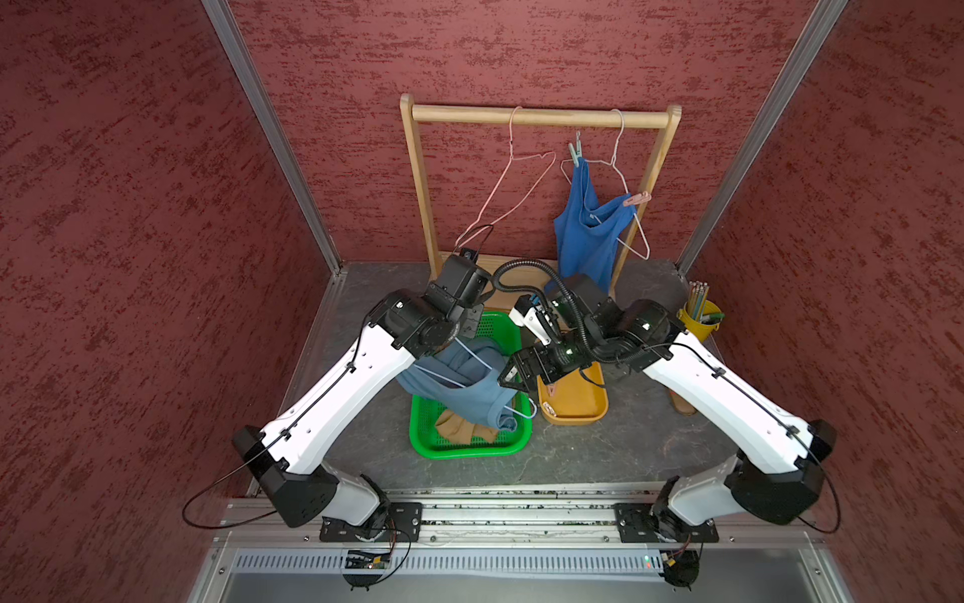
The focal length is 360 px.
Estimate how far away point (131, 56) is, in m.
0.563
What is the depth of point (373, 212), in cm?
110.7
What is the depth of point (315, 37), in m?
0.761
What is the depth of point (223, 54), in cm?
76.0
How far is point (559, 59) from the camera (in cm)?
78.6
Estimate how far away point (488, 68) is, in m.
0.797
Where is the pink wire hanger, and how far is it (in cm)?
(553, 153), 94.6 cm
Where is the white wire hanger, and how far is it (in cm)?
(646, 257), 74.4 cm
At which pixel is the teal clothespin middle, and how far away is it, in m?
(577, 156), 0.867 m
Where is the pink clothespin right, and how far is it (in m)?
(642, 198), 0.729 m
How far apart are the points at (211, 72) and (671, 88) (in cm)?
97.4
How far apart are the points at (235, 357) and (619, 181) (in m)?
0.908
